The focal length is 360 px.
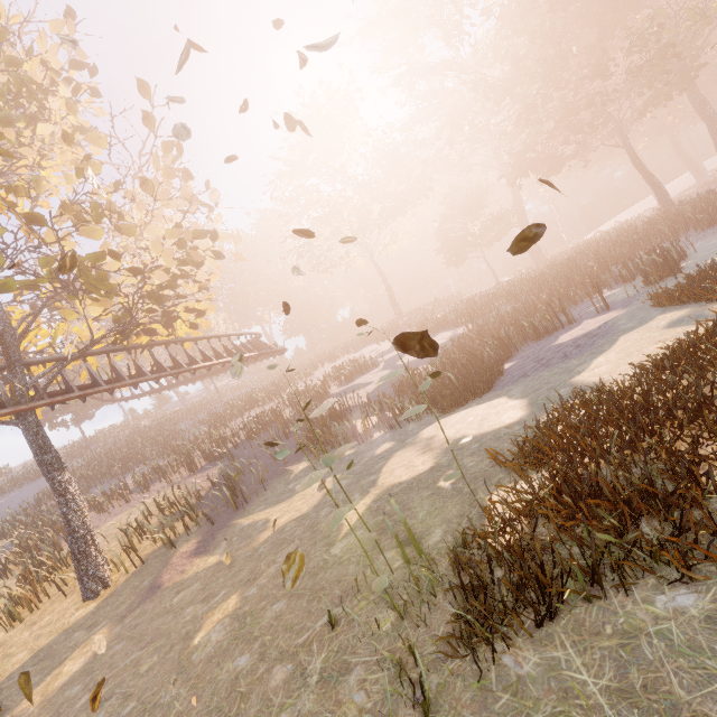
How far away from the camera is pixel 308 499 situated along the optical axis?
34.8 ft

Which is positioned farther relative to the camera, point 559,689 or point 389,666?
point 389,666

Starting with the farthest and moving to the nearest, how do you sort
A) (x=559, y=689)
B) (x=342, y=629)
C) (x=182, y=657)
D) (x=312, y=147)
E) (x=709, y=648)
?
(x=312, y=147)
(x=182, y=657)
(x=342, y=629)
(x=559, y=689)
(x=709, y=648)

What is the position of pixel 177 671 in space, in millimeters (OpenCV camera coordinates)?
(-2726, 4719, 5402)

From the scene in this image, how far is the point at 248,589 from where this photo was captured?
6762mm

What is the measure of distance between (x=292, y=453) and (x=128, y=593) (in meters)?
7.22

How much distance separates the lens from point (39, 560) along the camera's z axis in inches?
574

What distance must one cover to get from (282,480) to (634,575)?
12530mm

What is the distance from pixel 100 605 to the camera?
10.6 m

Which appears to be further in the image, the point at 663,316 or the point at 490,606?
the point at 663,316

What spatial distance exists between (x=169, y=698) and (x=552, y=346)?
13.4 meters

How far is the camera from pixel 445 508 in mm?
5734

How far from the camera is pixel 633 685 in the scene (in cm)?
235

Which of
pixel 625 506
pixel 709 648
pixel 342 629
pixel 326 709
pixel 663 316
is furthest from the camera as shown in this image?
pixel 663 316

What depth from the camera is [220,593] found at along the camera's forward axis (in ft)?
24.2

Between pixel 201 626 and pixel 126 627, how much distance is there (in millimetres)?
3776

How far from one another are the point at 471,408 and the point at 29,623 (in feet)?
51.2

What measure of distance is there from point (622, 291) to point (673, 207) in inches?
776

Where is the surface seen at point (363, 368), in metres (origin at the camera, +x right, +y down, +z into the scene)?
(0.39, 0.74, 28.03)

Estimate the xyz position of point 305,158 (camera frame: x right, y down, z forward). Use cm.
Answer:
(-561, -2107, 3778)

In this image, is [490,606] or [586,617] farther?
[490,606]

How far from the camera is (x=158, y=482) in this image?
70.3 feet

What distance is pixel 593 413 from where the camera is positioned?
5477 mm
